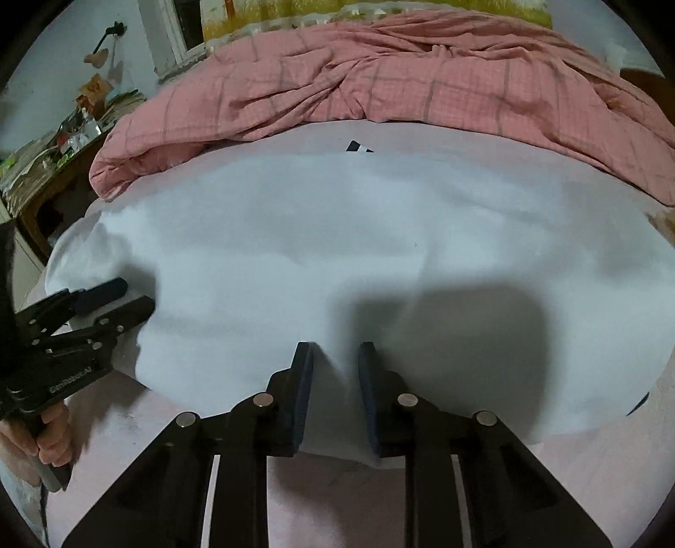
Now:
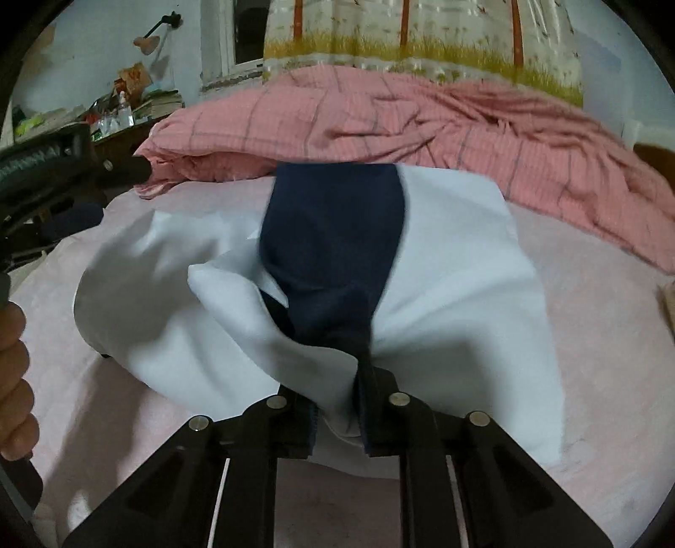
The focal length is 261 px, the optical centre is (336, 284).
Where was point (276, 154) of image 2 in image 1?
[190, 138]
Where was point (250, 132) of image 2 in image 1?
[167, 125]
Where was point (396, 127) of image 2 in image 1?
[305, 79]
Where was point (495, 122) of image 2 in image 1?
[429, 49]
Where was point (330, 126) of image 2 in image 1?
[235, 97]
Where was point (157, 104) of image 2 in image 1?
[119, 107]
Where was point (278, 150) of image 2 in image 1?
[193, 133]
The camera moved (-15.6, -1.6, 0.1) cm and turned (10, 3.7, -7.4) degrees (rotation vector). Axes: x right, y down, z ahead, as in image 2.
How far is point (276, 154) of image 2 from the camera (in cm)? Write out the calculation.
In image 1: (190, 138)
Lens distortion: too large to triangulate
Depth ≈ 39.8 cm
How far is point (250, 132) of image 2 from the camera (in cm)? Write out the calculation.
In image 1: (167, 125)
Lens distortion: too large to triangulate
Depth ≈ 37.5 cm
